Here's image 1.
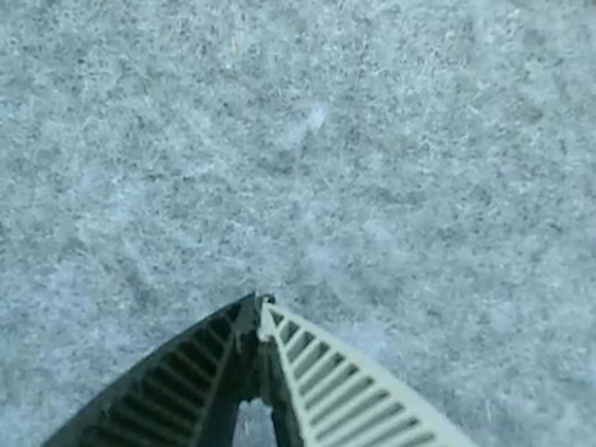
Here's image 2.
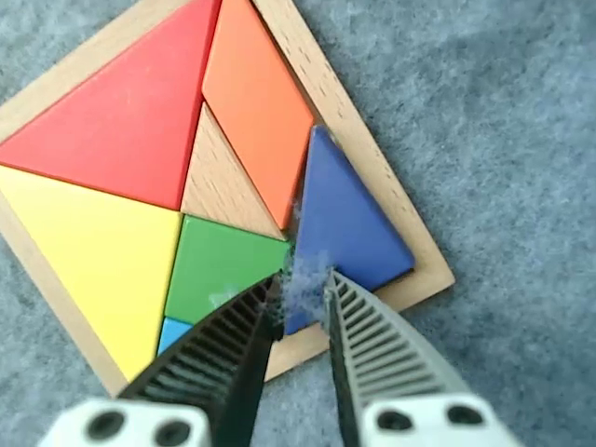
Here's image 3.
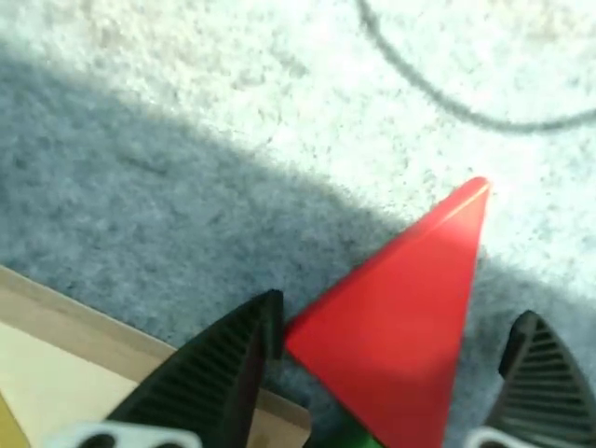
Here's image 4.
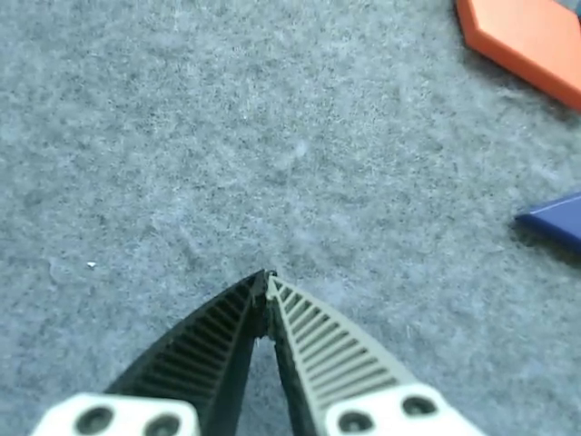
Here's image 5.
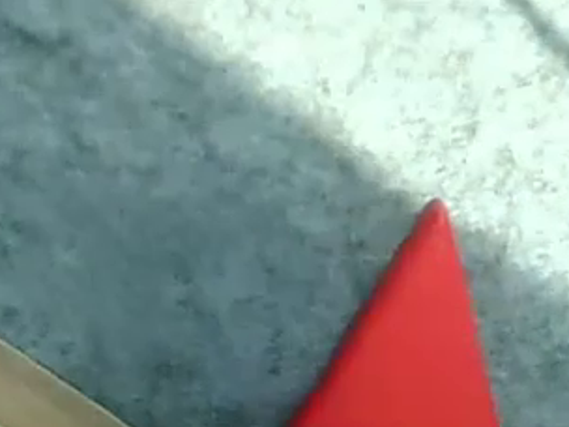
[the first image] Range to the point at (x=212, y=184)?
The distance from the camera to the point at (x=212, y=184) is 144 mm.

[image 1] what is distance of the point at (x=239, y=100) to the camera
Looking through the camera, the point at (x=239, y=100) is about 147 mm away.

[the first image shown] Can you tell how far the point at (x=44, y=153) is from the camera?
The point at (x=44, y=153) sits 147 mm from the camera.

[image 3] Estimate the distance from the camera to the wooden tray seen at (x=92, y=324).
The distance between the camera and the wooden tray seen at (x=92, y=324) comes out to 113 mm.

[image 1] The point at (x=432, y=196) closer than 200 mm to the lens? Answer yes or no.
yes

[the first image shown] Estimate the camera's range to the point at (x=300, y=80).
The scene depth at the point at (x=300, y=80) is 147 mm.

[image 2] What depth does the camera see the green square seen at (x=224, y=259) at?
The scene depth at the green square seen at (x=224, y=259) is 133 mm.

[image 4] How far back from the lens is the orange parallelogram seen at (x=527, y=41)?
In camera coordinates, the orange parallelogram seen at (x=527, y=41) has a depth of 142 mm.

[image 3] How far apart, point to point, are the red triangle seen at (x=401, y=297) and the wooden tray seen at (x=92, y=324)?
The distance of the red triangle seen at (x=401, y=297) from the wooden tray seen at (x=92, y=324) is about 83 mm.

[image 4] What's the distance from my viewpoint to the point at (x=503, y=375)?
The z-distance from the camera to the point at (x=503, y=375) is 134 mm.

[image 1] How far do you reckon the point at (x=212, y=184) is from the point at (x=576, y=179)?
Going straight from the point at (x=212, y=184) to the point at (x=576, y=179) covers 79 mm.

